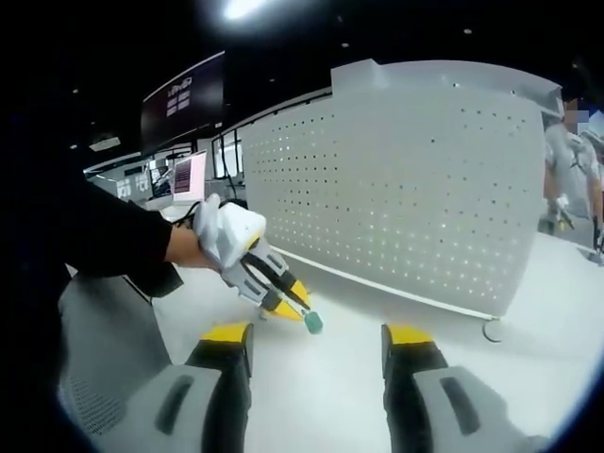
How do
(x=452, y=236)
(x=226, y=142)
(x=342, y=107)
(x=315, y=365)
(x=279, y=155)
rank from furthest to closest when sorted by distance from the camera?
(x=226, y=142), (x=279, y=155), (x=342, y=107), (x=452, y=236), (x=315, y=365)

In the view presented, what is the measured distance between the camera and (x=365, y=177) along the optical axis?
330mm

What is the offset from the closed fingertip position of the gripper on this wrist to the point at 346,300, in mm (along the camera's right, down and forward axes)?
(51, 73, 228)

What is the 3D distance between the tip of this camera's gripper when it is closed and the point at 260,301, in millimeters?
147

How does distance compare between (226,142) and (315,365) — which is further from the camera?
(226,142)

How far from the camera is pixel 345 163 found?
347 mm

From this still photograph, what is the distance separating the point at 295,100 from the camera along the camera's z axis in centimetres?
363.9

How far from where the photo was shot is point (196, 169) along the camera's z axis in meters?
0.76

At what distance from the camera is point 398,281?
346 millimetres

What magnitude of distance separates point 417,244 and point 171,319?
1.571 feet

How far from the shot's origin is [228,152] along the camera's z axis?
4736 mm

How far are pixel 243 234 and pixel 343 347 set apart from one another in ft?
0.68

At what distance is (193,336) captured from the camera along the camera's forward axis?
261 millimetres

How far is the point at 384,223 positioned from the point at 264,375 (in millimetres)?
304

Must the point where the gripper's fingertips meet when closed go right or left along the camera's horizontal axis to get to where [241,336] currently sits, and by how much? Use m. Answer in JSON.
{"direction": "left", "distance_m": 0.048}

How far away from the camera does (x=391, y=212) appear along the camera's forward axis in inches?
12.58

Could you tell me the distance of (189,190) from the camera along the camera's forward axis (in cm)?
79.8

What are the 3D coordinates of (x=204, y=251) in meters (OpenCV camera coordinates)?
(-0.136, 0.024, 0.221)

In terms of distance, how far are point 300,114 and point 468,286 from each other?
1.521 feet

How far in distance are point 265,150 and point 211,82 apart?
0.45 metres

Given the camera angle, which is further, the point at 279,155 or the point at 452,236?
the point at 279,155

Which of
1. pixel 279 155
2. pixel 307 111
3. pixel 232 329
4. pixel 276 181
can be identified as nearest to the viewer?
pixel 232 329

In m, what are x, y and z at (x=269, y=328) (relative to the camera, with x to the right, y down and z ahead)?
(-0.072, 0.158, 0.294)

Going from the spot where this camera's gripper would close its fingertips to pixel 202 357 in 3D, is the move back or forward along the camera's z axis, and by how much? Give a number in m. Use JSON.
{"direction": "back", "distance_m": 0.064}

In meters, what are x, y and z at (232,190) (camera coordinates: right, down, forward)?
(-1.348, -0.696, 3.082)

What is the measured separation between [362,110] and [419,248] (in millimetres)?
253

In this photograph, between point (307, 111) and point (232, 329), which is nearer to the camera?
point (232, 329)
